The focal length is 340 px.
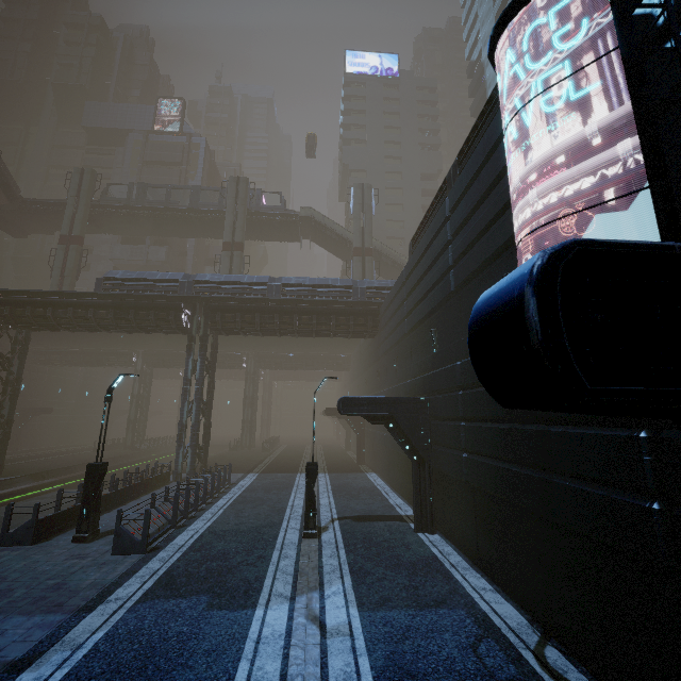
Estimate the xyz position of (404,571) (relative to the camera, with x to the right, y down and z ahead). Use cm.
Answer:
(178, 639, 941)

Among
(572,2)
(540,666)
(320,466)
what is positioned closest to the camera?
(540,666)

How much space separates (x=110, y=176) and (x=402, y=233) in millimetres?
49269

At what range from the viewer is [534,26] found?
8.05 m

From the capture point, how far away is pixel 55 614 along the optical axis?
7.28 meters

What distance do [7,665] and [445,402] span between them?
1159 centimetres

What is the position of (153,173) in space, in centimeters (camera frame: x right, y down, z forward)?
(-2876, -2565, 5244)

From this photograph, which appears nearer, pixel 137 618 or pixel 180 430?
pixel 137 618

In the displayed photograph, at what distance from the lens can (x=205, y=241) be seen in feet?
180

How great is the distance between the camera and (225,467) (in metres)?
19.9

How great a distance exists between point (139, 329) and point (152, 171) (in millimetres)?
40504

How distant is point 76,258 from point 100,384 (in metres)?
28.1

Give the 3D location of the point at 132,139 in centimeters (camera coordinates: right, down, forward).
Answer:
(-3322, -3203, 5438)

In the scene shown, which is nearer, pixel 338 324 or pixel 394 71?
pixel 338 324

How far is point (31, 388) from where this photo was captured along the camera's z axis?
4191 cm

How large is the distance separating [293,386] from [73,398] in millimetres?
39743

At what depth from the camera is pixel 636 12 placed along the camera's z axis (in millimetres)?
4914

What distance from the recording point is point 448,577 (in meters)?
9.11

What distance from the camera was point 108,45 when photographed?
235ft

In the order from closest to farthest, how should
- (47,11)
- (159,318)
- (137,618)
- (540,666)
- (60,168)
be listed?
1. (540,666)
2. (137,618)
3. (159,318)
4. (60,168)
5. (47,11)

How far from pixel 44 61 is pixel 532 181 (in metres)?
105

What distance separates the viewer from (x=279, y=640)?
21.5 feet

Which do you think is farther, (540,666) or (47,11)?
(47,11)
